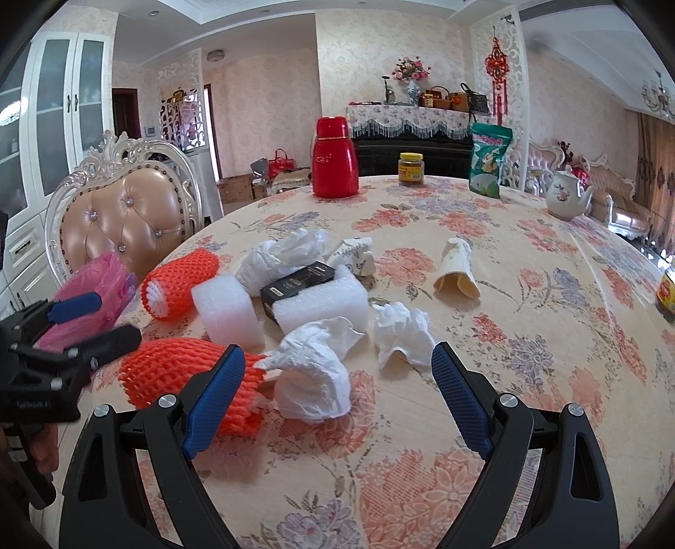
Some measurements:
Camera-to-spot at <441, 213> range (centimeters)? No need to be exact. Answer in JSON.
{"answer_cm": 58}
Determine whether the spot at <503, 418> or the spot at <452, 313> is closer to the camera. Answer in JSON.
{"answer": "spot at <503, 418>"}
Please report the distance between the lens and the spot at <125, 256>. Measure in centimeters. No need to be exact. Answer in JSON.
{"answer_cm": 54}
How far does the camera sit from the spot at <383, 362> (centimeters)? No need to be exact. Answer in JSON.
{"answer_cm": 22}
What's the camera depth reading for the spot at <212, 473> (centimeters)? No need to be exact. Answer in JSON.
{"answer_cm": 14}
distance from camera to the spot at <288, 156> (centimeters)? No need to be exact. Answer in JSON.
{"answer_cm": 377}
